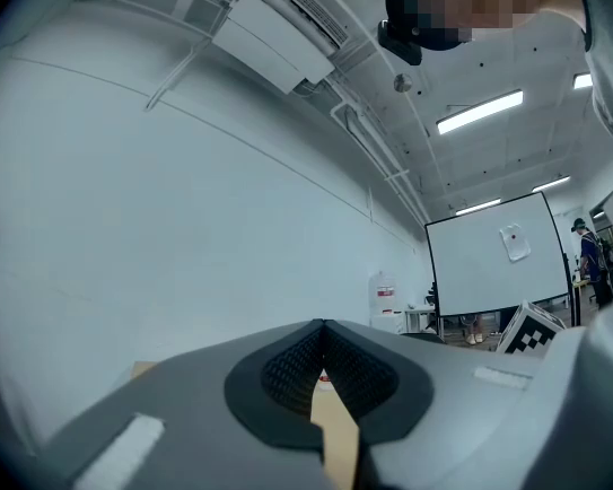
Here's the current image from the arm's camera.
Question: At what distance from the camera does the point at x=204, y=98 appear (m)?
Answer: 0.86

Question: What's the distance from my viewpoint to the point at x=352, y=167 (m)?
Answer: 2.14

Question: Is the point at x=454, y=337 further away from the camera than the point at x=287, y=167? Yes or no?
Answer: yes

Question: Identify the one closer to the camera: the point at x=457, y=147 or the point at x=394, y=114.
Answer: point at x=394, y=114

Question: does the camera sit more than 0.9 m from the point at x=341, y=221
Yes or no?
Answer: yes

